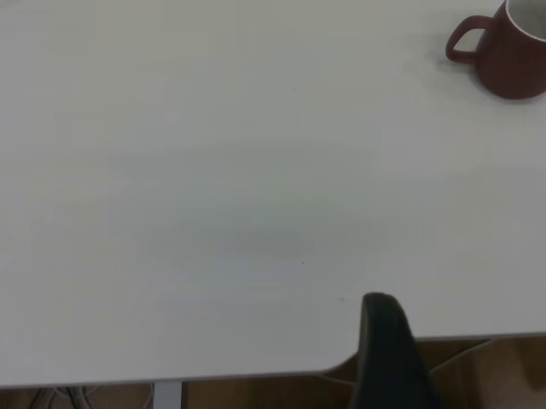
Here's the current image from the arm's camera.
depth of the red cup at pixel (512,54) = 517 millimeters
depth of the spot at (90,216) = 509 millimeters
Euclidean the spot at (520,280)–the red cup at pixel (512,54) = 220 millimeters
spatial distance the spot at (90,216) to the spot at (403,78) = 361 millimeters
farther one between the spot at (403,78) and the spot at (520,280) = The spot at (403,78)
the spot at (520,85) z-depth = 543 millimeters
estimated 3D distance, the spot at (341,109) to the spot at (484,135) = 150 millimeters
est. distance the spot at (520,85) to the spot at (488,21) = 74 millimeters
